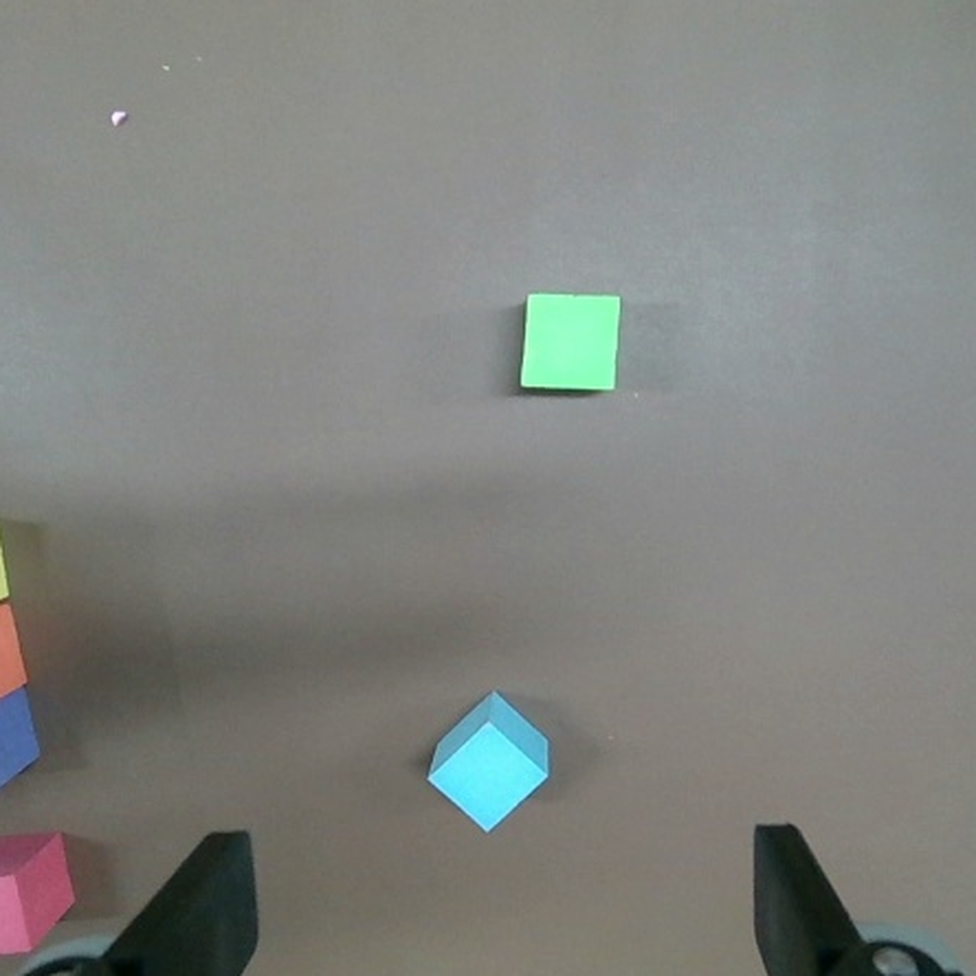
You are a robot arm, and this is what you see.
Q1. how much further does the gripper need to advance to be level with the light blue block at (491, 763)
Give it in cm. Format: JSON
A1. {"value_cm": 41.1}

